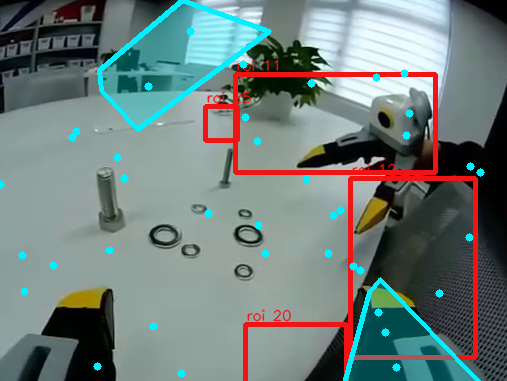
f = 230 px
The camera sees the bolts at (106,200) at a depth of 0.2 m.
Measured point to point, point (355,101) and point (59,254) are 2.4 m apart.
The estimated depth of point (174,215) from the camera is 0.3 m.
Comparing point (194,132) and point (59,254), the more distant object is point (194,132).
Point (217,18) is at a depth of 3.0 m.
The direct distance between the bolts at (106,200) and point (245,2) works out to 3.7 m.
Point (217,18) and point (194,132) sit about 3.6 m from each other.
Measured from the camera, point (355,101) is 2.0 m away.
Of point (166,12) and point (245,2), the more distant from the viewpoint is point (166,12).
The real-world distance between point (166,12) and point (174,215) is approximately 5.5 m.
